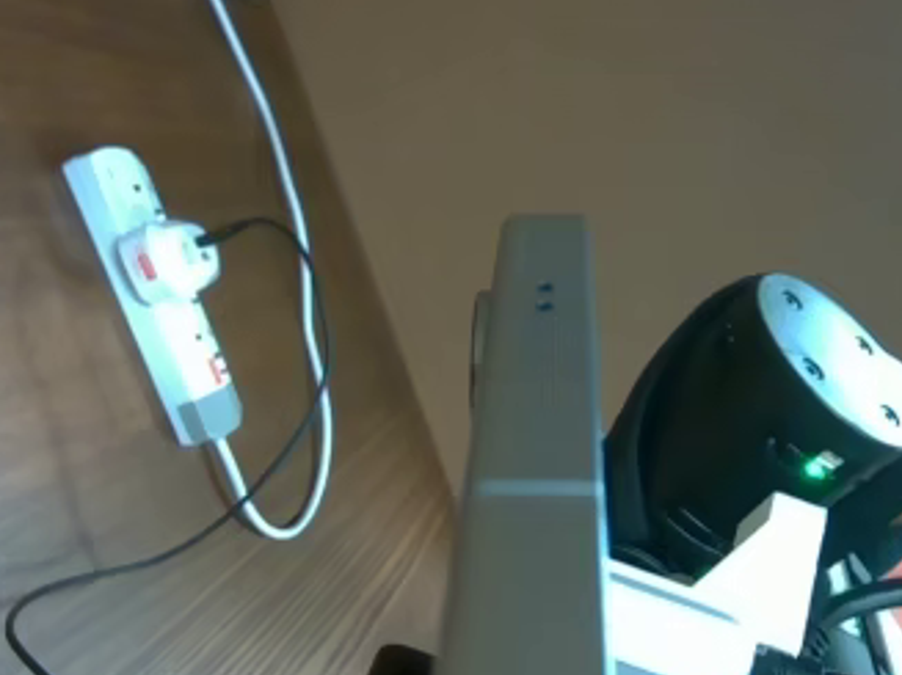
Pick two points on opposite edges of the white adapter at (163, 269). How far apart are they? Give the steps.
Physical span: about 20.3 cm
Edges: (111, 148), (232, 431)
Apparent span = sqrt((232 - 111)^2 + (431 - 148)^2) = 308 px
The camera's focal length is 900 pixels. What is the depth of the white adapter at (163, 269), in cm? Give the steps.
Distance from the camera = focal length * physical span / apparent span = 900 * 20.3 / 308 = 59.3 cm
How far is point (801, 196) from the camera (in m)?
0.887
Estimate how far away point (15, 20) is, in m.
0.561
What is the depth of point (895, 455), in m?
0.211
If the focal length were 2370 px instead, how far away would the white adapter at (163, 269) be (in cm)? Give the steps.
Distance from the camera = focal length * physical span / apparent span = 2370 * 20.3 / 308 = 156.2 cm
